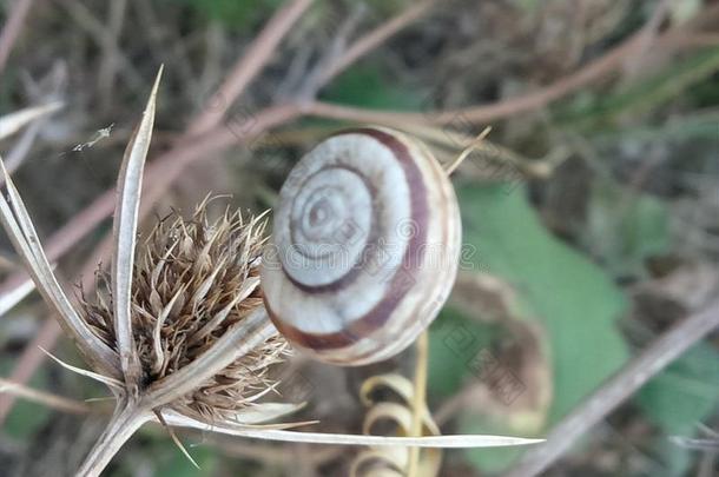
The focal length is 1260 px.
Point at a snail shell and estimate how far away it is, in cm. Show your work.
Pixel: (362, 247)
Endpoints: (327, 360), (397, 132)
Apparent size = √((397 − 327)² + (360 − 132)²) = 239 px
True size ≈ 1.5 cm
Depth = focal length × true size / apparent size = 1260 × 1.5 / 239 = 7.9 cm
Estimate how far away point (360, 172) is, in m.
0.080
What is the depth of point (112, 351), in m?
0.093
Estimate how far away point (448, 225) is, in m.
0.080
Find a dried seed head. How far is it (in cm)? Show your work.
Pixel: (195, 306)
Endpoints: (176, 212), (209, 417)
Apparent size = √((209 − 176)² + (417 − 212)²) = 208 px
True size ≈ 1.6 cm
Depth = focal length × true size / apparent size = 1260 × 1.6 / 208 = 9.7 cm
